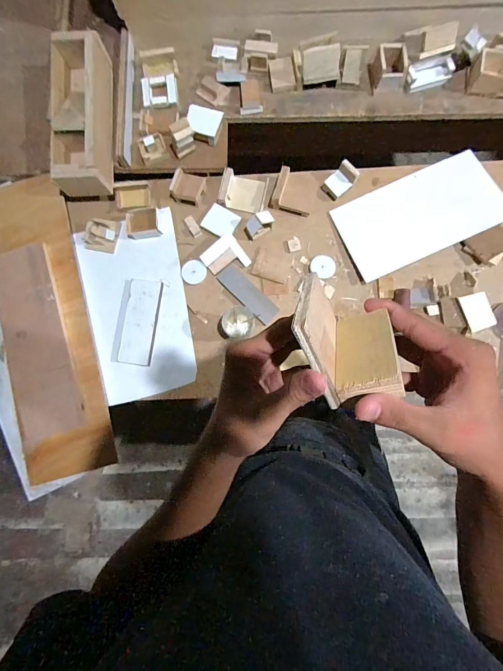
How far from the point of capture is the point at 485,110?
739 millimetres

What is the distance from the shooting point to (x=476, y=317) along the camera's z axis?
26.66 inches

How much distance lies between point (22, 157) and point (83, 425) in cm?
61.8

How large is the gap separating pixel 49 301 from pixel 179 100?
552 millimetres

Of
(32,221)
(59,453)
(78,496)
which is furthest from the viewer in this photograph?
(78,496)

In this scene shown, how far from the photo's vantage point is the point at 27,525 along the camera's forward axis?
134.3 centimetres

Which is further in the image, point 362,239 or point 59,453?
point 362,239

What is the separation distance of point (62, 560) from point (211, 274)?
140.8 cm

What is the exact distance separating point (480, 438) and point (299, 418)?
0.38 m

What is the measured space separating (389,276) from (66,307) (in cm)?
71.1

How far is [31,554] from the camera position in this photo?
4.465 feet

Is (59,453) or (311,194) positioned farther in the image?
(311,194)

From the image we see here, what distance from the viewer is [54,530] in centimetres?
137.0

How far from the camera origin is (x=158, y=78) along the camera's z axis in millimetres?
747

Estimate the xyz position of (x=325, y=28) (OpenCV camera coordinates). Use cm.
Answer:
(16.9, -69.9, 73.8)

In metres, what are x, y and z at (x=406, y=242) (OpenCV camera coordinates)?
(0.352, -0.210, 0.735)

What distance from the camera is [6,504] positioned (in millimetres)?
1371

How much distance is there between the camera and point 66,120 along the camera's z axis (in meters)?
0.68

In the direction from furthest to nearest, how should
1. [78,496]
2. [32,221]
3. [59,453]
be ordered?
[78,496] → [32,221] → [59,453]

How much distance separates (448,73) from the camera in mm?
733

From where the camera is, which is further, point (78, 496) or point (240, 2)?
point (78, 496)

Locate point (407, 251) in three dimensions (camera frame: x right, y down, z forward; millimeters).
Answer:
(349, -189, 727)

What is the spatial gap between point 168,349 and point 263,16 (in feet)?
2.56
